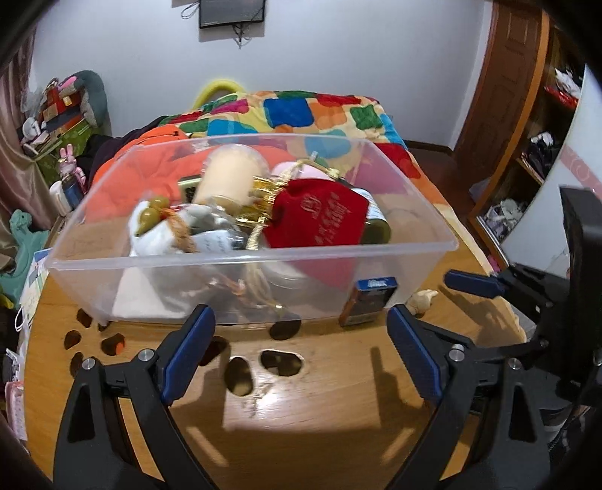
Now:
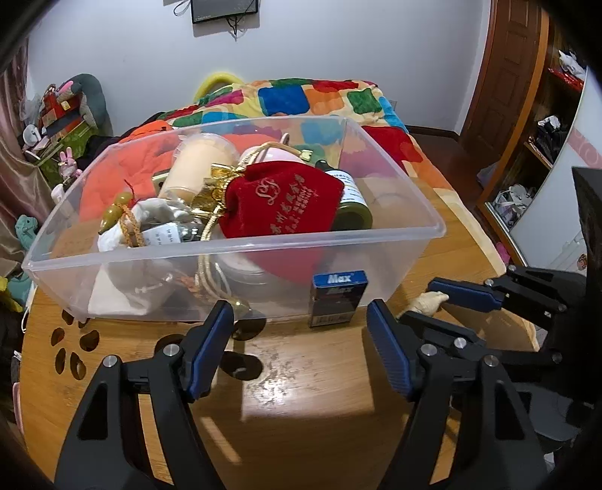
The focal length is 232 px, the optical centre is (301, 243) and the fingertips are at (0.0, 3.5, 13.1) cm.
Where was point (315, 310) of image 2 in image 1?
[352, 311]
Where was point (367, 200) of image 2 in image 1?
[385, 216]
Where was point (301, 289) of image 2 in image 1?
[335, 293]
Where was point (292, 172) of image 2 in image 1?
[328, 189]
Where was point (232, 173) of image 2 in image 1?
[274, 186]
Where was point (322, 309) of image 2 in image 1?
[357, 309]
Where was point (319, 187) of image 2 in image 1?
[350, 204]
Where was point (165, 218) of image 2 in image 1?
[206, 225]
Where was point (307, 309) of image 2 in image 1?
[339, 311]
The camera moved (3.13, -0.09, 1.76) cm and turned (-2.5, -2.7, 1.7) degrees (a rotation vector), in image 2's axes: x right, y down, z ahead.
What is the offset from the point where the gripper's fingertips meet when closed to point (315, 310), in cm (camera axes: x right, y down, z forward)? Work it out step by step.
Same point in image 1: (352, 311)
Lens distortion: small
With the camera's turn undone = (352, 311) rotated by (2.5, 2.7, -1.7) degrees = (365, 299)
Parallax in x = 365 - 315 = 50 px
Pixels from centre = 365 - 301 = 64 px
Depth = (focal length · move right - pixels from centre · move ahead) / parallax = (232 · 3.13 - 64 · 1.76) / 50 = (726.16 - 112.64) / 50 = 613.52 / 50 = 12.3 cm
Right of the camera ≈ 0.8 cm
Down from the camera ≈ 3.7 cm
Offset = (right, down, depth) - fingertips = (0.8, 3.7, 12.3) - (0.0, 3.5, 13.1) = (0.8, 0.2, -0.8) cm
Would the fingertips close on that exact spot? yes
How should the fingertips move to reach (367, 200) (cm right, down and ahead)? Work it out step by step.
Same point in image 1: (385, 216)
Lens distortion: too large to triangulate
Estimated depth ≈ 17.4 cm
Right of the camera ≈ 5.1 cm
Down from the camera ≈ -3.4 cm
Offset = (right, down, depth) - fingertips = (5.1, -3.4, 17.4) - (0.0, 3.5, 13.1) = (5.1, -6.9, 4.3) cm
Would the fingertips close on that exact spot? no
